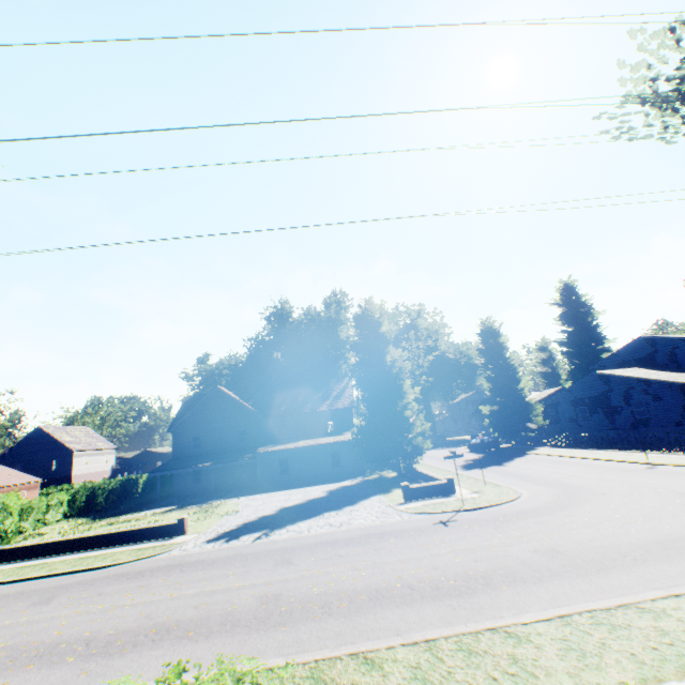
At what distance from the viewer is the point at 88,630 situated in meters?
8.93

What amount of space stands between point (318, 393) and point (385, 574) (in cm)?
3279

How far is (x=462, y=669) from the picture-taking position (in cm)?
560

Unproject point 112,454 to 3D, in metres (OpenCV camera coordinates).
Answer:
(-40.32, 19.64, 60.16)

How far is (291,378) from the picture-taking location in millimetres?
52219

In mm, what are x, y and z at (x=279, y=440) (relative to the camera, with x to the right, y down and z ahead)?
(-6810, 10651, 37250)

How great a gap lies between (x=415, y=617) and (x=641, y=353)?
4489cm

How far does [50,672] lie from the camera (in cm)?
731

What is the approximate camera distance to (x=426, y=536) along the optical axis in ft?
41.4

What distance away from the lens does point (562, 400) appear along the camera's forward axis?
121 ft

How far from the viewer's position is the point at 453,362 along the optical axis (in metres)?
71.4

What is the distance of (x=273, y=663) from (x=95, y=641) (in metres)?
5.23

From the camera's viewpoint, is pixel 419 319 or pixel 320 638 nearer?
pixel 320 638

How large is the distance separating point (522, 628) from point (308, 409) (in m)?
33.9

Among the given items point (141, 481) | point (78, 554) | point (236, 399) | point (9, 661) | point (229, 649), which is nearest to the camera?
point (229, 649)

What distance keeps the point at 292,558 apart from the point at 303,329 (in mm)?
44582

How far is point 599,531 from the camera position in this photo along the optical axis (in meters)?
10.9

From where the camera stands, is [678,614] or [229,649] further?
[229,649]

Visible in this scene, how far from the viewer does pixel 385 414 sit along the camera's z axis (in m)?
28.3

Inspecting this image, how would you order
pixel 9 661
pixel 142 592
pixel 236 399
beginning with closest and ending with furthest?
1. pixel 9 661
2. pixel 142 592
3. pixel 236 399

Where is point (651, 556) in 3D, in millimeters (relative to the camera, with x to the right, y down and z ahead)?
(7952, 5499, 8820)

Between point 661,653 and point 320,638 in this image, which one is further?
point 320,638

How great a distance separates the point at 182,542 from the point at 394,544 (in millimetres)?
10607
